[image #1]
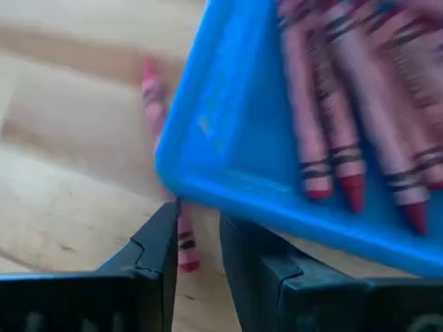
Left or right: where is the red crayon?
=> Right.
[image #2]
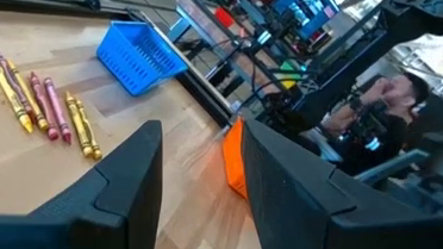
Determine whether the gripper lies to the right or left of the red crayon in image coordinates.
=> Right.
